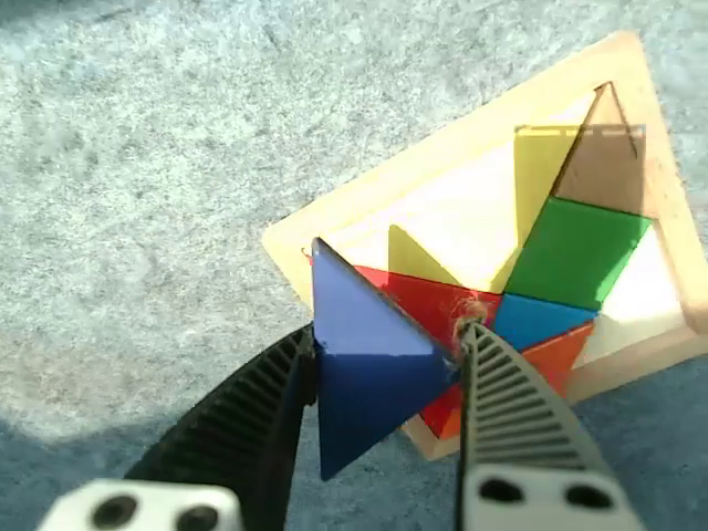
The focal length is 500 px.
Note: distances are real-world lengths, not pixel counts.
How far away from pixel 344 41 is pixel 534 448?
116 mm

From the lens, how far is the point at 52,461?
8.83 inches

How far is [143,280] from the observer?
180mm

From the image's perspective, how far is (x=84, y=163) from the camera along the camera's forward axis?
161mm

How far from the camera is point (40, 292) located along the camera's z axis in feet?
0.602

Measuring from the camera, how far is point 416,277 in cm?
16.6

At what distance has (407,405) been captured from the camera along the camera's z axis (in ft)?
0.386

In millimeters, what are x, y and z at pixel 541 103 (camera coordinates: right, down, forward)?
(52, -45, 140)

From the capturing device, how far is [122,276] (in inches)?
7.06

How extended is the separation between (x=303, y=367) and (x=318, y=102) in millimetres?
80

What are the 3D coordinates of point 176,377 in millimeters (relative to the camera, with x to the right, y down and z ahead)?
(-71, 45, 201)

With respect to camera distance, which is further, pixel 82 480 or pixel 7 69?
pixel 82 480

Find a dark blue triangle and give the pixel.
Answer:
(358, 354)

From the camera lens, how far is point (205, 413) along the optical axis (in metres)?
0.095

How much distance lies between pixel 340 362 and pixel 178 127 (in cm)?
9.0

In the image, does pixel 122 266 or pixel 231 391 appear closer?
pixel 231 391

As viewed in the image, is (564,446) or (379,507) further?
(379,507)

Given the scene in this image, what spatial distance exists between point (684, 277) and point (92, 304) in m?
0.207
